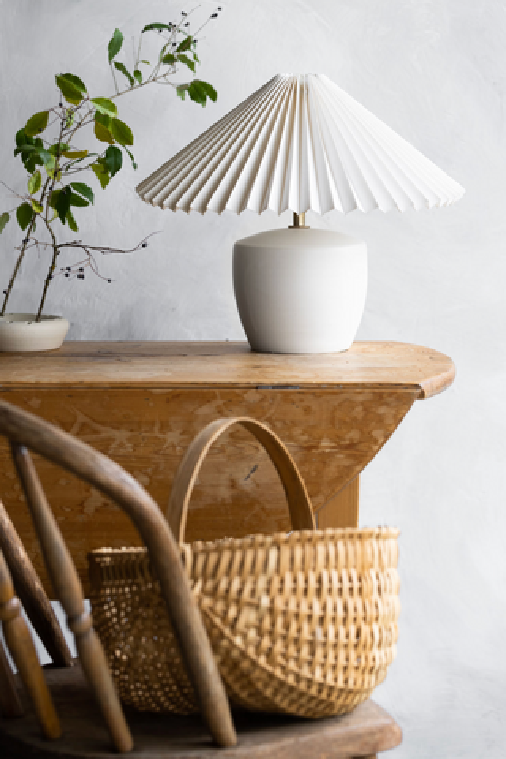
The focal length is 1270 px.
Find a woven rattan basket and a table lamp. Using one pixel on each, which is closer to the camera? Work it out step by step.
Woven rattan basket: at (255, 606), depth ≈ 129.4 cm
Table lamp: at (298, 179), depth ≈ 196.7 cm
Depths: 129.4 < 196.7
Closer to the camera: woven rattan basket
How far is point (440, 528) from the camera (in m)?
2.639
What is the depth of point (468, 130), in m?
2.531
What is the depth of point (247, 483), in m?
1.922
